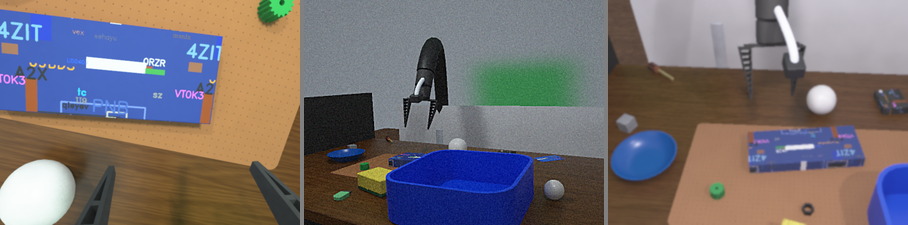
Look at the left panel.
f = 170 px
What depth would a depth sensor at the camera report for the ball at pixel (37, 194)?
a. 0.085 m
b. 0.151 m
b. 0.151 m
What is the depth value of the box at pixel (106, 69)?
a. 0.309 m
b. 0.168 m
b. 0.168 m
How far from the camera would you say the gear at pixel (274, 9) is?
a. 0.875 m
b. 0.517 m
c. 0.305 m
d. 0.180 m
d. 0.180 m
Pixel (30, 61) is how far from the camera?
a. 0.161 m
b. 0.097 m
a. 0.161 m
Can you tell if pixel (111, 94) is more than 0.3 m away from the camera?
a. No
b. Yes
a. No
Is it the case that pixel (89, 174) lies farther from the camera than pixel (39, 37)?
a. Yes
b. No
a. Yes
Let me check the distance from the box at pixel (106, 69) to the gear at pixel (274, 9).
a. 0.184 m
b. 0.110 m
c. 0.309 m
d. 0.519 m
a. 0.184 m
